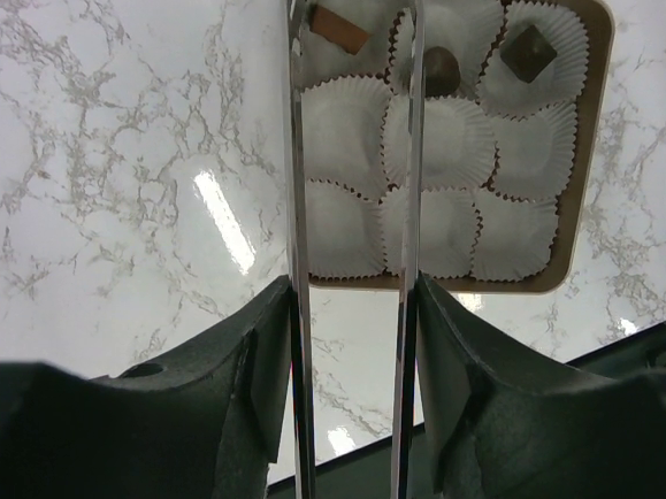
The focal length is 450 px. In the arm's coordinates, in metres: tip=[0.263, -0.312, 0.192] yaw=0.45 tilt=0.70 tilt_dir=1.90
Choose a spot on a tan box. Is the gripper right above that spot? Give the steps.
Tan box: pixel (592, 9)
Going straight down, the gripper lands at: (330, 213)
Offset right in the image ≈ 0.155 m
Offset up in the image ≈ 0.124 m
Image right, in the arm's axes = (cos(yaw), sin(yaw)) = (cos(0.45), sin(0.45)) = (0.900, 0.435)
Image up, in the arm's axes = (-sin(yaw), cos(yaw)) = (-0.435, 0.900)
Move = offset right * image right + offset up * image up = 0.155 * (0.900, 0.435) + 0.124 * (-0.435, 0.900) = (0.086, 0.179) m
New position = tip + move = (0.263, -0.312) + (0.086, 0.179) = (0.349, -0.133) m
Distance to move = sqrt(0.086^2 + 0.179^2) = 0.199 m
Lined up (within 0.02 m)? 0.199 >= 0.02, so no
